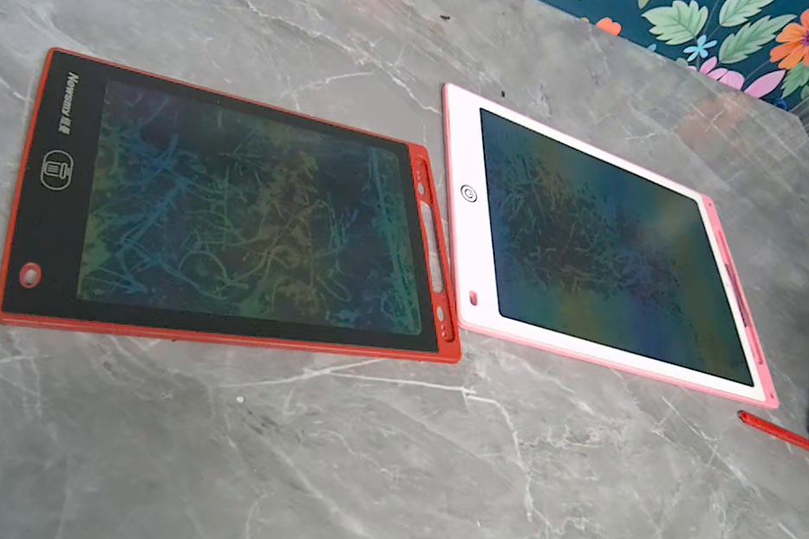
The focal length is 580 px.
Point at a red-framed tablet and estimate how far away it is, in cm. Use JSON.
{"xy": [216, 217], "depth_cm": 29.4}
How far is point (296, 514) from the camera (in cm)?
25.1
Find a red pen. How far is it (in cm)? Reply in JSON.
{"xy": [759, 424], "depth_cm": 41.7}
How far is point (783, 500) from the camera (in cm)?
39.6
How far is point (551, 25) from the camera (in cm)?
54.5
